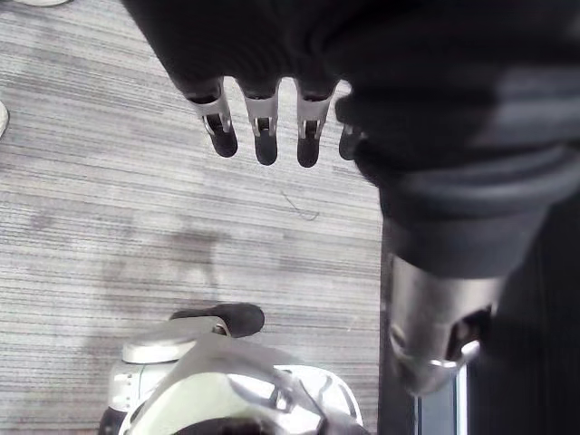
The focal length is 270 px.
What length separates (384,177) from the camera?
73 millimetres

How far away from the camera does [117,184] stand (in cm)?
56.3

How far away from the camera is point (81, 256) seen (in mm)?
523

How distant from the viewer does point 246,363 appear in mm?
222

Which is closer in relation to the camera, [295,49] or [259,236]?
[295,49]

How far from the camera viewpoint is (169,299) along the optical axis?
21.67 inches

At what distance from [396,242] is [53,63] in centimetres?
80.9

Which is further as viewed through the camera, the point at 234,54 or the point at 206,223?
the point at 206,223

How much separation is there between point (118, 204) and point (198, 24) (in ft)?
1.932

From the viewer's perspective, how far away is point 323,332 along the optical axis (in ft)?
2.024

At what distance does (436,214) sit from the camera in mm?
69

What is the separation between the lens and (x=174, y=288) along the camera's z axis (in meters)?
0.557

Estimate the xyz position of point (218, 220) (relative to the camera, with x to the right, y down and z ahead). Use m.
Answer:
(-0.175, -0.012, 0.605)

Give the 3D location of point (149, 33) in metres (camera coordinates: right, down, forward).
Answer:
(-0.043, -0.055, 0.078)

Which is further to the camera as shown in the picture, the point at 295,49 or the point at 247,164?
the point at 247,164

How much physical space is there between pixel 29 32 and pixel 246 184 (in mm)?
556

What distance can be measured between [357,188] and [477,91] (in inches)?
26.46

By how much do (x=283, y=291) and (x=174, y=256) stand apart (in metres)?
0.242

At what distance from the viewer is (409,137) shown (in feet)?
0.205

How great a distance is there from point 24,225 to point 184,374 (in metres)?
0.532

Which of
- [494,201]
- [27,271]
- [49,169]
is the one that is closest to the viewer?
[494,201]

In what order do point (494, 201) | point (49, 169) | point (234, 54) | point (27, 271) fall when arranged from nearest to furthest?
point (494, 201) < point (234, 54) < point (27, 271) < point (49, 169)

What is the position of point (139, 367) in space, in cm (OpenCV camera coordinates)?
(-17.2, 15.3, 29.8)
